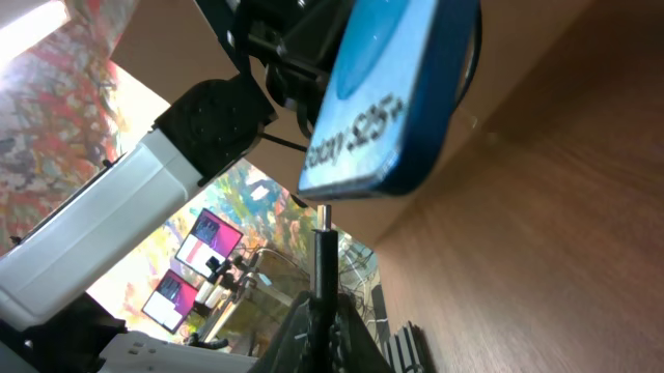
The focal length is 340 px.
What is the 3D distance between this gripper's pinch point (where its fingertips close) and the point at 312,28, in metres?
0.124

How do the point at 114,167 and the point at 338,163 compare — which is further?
the point at 114,167

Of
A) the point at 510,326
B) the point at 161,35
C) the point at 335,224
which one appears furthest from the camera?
the point at 335,224

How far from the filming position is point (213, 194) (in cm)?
255.1

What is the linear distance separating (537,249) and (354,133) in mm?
441

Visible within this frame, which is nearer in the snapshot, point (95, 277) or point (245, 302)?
point (95, 277)

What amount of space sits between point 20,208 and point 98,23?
155.8 cm

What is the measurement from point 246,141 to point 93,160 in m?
2.861

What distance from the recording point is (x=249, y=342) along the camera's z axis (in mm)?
1929

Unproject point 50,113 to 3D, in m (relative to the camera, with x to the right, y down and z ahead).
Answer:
(-2.009, -0.525, 2.403)

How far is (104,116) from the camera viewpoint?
96.37 inches

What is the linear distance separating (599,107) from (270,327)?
6.863 feet

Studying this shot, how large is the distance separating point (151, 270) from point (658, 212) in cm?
298.9

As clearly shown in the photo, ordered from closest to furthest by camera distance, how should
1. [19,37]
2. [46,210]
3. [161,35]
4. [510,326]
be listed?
1. [510,326]
2. [161,35]
3. [19,37]
4. [46,210]

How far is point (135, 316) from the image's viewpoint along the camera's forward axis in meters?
2.760

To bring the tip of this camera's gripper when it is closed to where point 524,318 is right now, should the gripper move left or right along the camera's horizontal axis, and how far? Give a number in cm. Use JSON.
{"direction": "right", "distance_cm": 22.3}

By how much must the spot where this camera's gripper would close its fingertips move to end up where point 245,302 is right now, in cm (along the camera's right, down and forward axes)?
(-51.3, 67.7, 196.7)

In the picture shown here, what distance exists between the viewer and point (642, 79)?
0.444 m

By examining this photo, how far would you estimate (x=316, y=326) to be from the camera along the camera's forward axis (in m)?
0.078

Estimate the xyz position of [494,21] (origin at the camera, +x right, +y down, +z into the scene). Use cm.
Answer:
(35.2, -35.2, 71.1)

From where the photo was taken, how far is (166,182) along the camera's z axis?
0.812 feet

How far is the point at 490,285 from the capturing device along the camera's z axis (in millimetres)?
454

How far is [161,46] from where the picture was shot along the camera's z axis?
0.728 metres

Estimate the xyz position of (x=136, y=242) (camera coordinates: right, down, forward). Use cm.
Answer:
(-14.8, 4.4, 25.8)

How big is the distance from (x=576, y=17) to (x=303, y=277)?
218.6 cm

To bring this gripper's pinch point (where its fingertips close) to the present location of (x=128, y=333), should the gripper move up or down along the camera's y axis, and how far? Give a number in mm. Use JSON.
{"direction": "down", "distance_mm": 100}

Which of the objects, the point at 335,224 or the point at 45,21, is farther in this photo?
the point at 45,21
